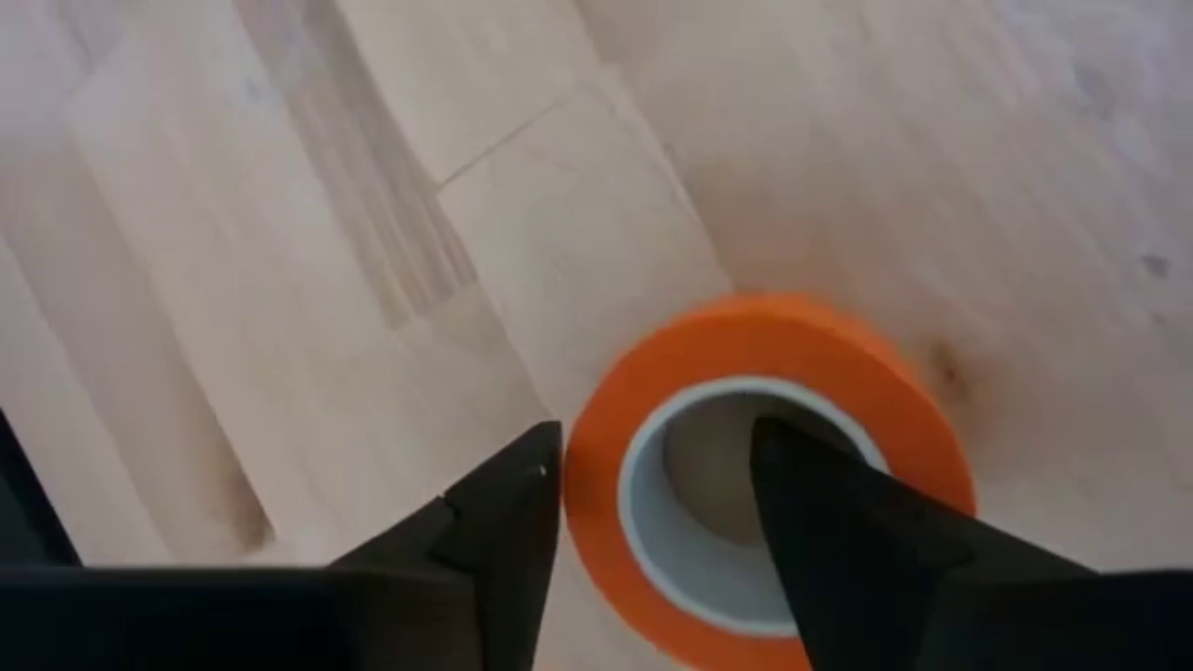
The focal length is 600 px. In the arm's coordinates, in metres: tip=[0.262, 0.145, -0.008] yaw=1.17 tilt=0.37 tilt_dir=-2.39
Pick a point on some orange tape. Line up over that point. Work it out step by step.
Orange tape: pixel (601, 459)
Where the gripper would land: (656, 441)
Error right in the picture ≈ -0.003 m
Error up in the picture ≈ 0.005 m, after correcting for the viewing angle (in raw pixels, the point is below the landing spot)
Picture right, in the arm's axes = (cos(yaw), sin(yaw)) = (cos(1.17), sin(1.17)) = (0.390, 0.921)
Picture up, in the arm's axes = (-sin(yaw), cos(yaw)) = (-0.921, 0.390)
Move = error right · picture right + error up · picture up = -0.003 · (0.390, 0.921) + 0.005 · (-0.921, 0.390) = (-0.006, -0.001) m
Goal = tip + move = (0.262, 0.145) + (-0.006, -0.001) = (0.256, 0.144) m
Length of the move = √((-0.006)² + (-0.001)²) = 0.006 m
Already lined up (within 0.02 m)? 0.006 < 0.02, so yes
